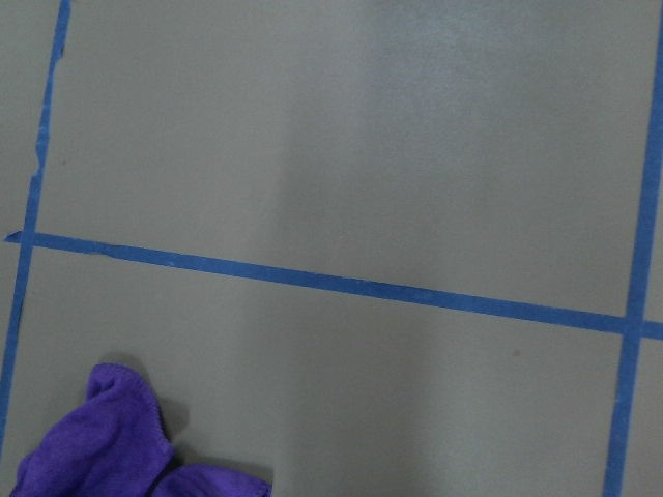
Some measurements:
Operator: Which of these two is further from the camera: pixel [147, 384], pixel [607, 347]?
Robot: Pixel [147, 384] is further.
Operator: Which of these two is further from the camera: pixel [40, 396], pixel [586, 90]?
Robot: Pixel [40, 396] is further.
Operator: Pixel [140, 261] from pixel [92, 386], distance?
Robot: I'd say 8.7 cm.
